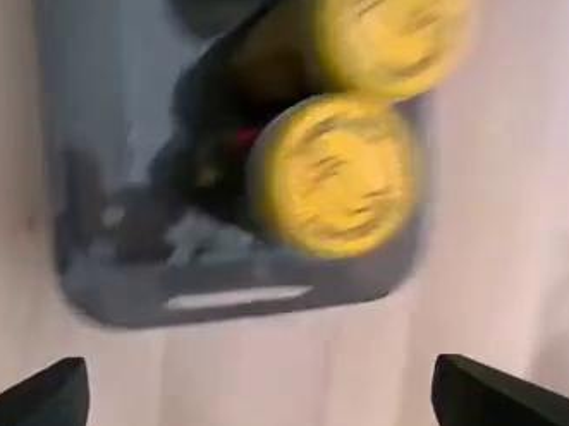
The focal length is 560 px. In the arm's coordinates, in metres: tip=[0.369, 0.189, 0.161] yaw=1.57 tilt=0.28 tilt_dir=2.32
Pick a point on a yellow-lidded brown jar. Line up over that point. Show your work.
Yellow-lidded brown jar: pixel (334, 196)
Where the gripper would land: (184, 301)
Gap right in the picture ≈ 0.038 m
Gap up in the picture ≈ 0.037 m
Picture right, in the arm's axes = (cos(yaw), sin(yaw)) = (cos(1.57), sin(1.57)) = (0.001, 1.000)
Picture up, in the arm's axes = (-sin(yaw), cos(yaw)) = (-1.000, 0.001)
Move = gap right × picture right + gap up × picture up = 0.038 × (0.001, 1.000) + 0.037 × (-1.000, 0.001) = (-0.037, 0.038) m
Goal = tip + move = (0.369, 0.189) + (-0.037, 0.038) = (0.332, 0.227) m
Distance to move = √((-0.037)² + 0.038²) = 0.053 m
Lined up to begin with (within 0.02 m)? 0.053 ≥ 0.02, so no
